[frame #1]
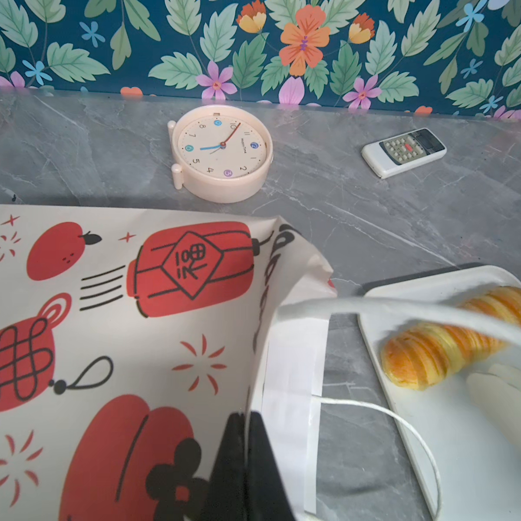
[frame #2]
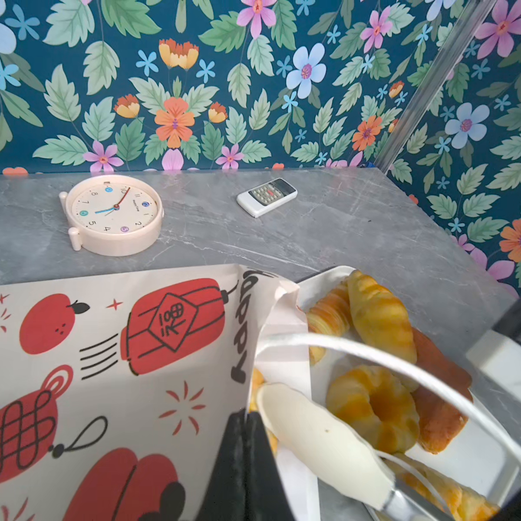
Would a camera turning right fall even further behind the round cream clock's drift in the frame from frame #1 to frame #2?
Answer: yes
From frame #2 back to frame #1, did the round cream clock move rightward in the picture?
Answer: yes
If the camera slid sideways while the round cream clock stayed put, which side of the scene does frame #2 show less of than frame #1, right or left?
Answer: left
